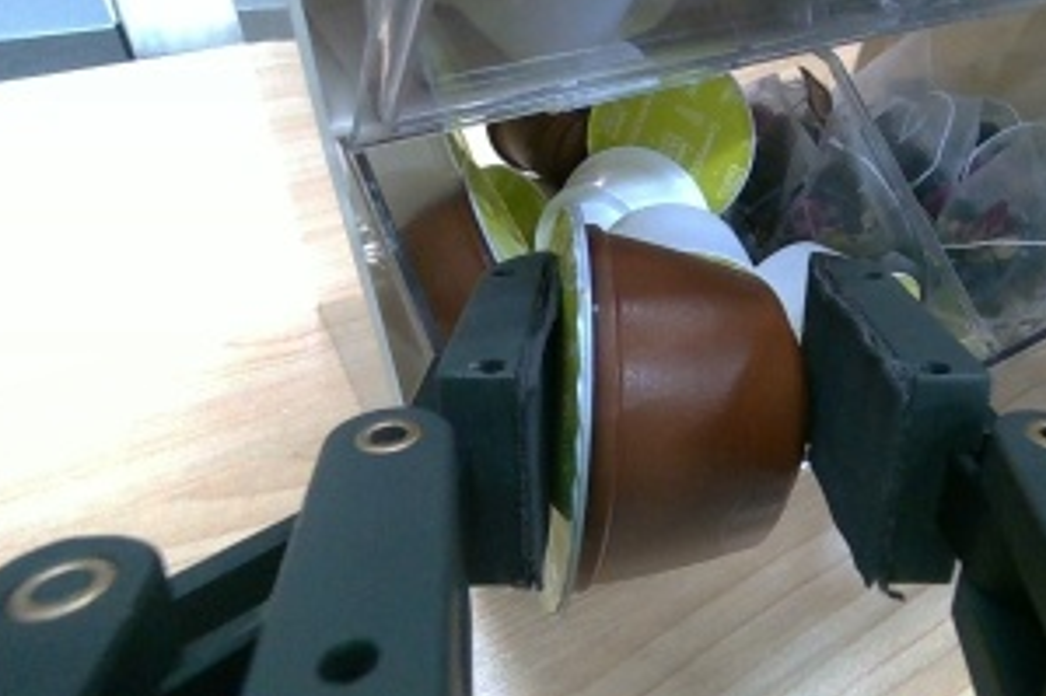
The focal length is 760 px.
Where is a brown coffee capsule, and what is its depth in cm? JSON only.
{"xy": [697, 386], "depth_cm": 9.2}
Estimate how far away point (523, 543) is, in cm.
8.2
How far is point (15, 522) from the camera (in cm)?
21.0
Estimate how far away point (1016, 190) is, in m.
0.229
